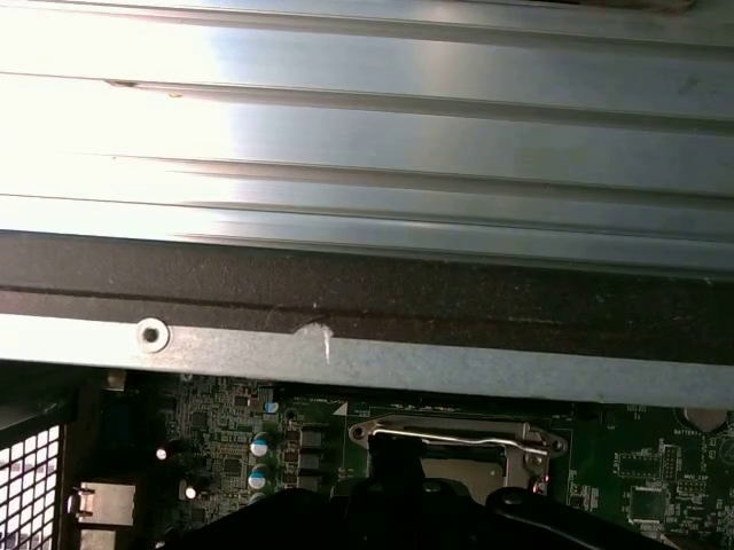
(1) How far is the surface at (583, 289) to the surface at (235, 450) (cm)? Just the number.
Solution: 19.2
(2) Which is further off, the surface at (583, 289) or the surface at (235, 450)?
Solution: surface at (235, 450)
(3) Given 10 centimetres, is the surface at (591, 351) nearer the camera than that?
Solution: Yes
